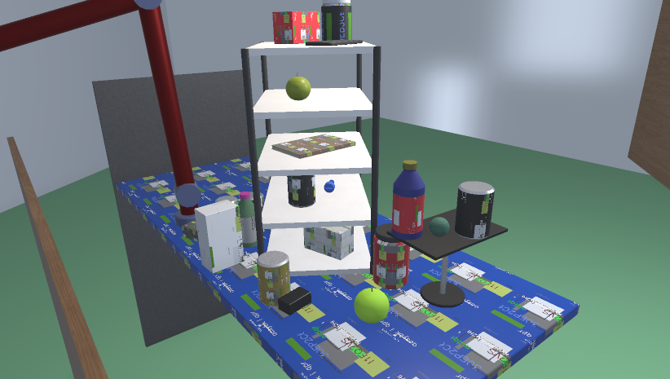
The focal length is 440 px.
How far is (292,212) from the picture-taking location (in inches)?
45.69

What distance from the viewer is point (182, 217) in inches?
56.42

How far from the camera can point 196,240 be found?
1.344 meters

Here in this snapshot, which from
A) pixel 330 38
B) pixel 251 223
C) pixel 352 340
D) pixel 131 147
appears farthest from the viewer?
pixel 131 147

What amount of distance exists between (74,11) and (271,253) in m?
0.829

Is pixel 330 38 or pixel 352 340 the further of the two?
pixel 330 38

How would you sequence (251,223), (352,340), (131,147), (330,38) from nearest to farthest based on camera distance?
1. (352,340)
2. (330,38)
3. (251,223)
4. (131,147)

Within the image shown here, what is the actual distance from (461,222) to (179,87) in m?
1.445

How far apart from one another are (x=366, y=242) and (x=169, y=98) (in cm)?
71.7

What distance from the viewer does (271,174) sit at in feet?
3.455

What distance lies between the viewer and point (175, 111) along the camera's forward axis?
4.370 feet

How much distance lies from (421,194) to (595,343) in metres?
1.769

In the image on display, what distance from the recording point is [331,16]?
1.152 metres

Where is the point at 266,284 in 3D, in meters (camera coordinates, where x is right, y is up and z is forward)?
(-0.154, -0.216, 1.006)

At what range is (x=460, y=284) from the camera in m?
1.103

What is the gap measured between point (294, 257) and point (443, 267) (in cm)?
40.6

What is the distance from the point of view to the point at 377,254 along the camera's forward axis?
1069 millimetres

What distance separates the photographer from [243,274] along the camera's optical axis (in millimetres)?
1165

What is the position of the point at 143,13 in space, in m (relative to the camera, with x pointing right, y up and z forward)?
(-0.527, 0.483, 1.223)

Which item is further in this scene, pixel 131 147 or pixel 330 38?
pixel 131 147

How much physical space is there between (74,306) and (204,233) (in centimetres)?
52.2

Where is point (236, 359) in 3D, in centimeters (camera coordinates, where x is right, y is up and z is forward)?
(-45.8, -79.1, 206.9)

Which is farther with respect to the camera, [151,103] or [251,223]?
[151,103]
